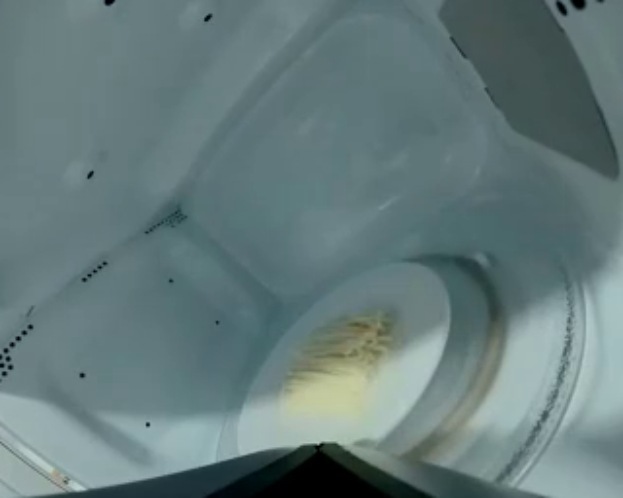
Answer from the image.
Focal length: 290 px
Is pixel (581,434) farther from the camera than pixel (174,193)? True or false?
False
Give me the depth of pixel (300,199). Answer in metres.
Approximately 0.280 m
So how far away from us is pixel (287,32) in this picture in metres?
Approximately 0.186 m
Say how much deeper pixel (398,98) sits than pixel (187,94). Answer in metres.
Approximately 0.034 m
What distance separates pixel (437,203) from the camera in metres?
Approximately 0.242 m
